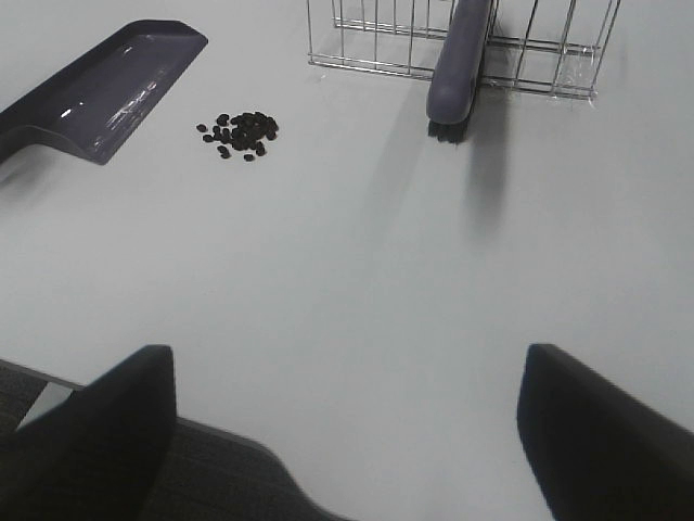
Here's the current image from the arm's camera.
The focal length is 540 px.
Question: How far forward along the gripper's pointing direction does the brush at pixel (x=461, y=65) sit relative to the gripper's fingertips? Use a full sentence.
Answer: The forward distance from the fingertips along the tool axis to the brush at pixel (x=461, y=65) is 26.9 centimetres.

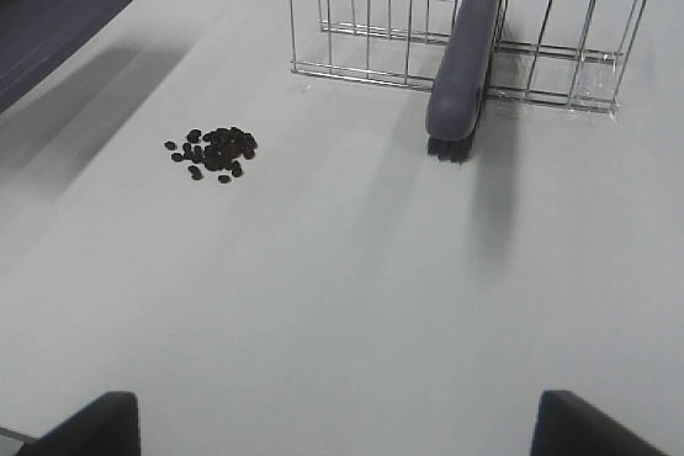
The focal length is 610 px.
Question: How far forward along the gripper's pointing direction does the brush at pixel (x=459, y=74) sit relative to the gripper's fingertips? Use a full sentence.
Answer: The forward distance from the fingertips along the tool axis to the brush at pixel (x=459, y=74) is 26.8 centimetres.

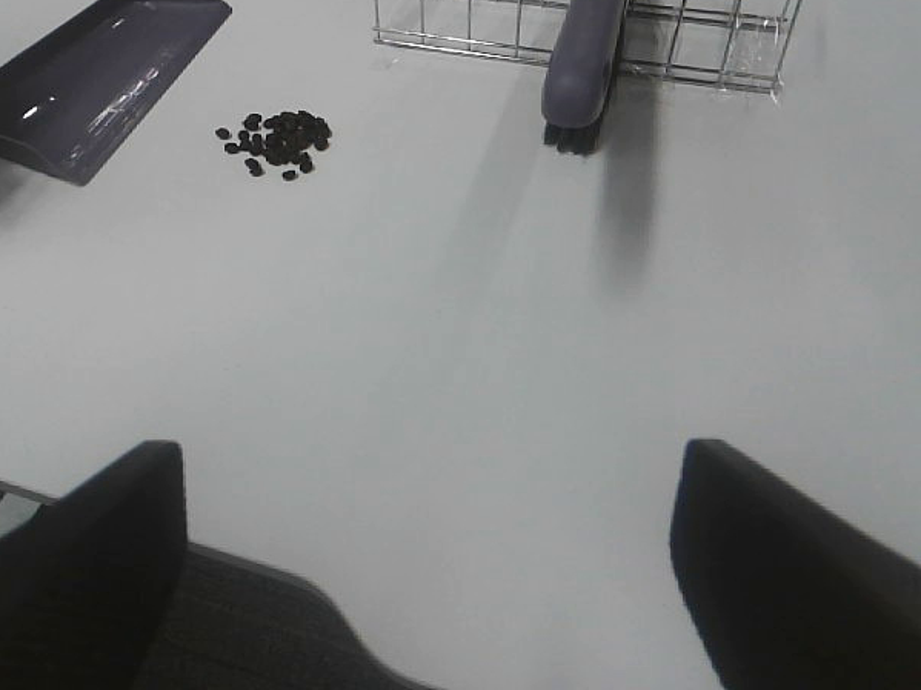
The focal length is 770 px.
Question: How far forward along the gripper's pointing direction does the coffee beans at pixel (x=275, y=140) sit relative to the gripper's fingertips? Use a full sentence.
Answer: The forward distance from the fingertips along the tool axis to the coffee beans at pixel (x=275, y=140) is 42.8 centimetres.

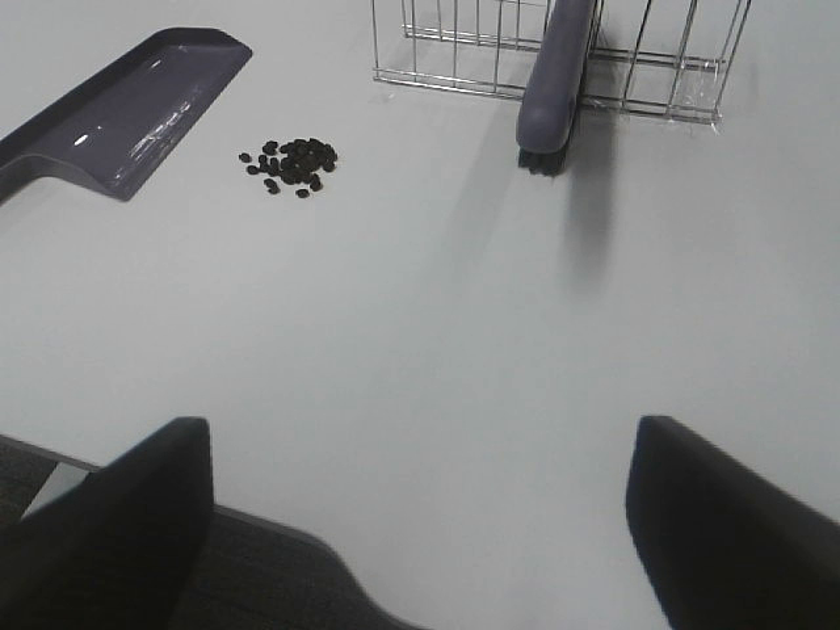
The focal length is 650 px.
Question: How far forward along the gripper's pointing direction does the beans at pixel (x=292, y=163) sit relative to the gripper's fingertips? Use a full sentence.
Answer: The forward distance from the fingertips along the tool axis to the beans at pixel (x=292, y=163) is 43.0 centimetres.

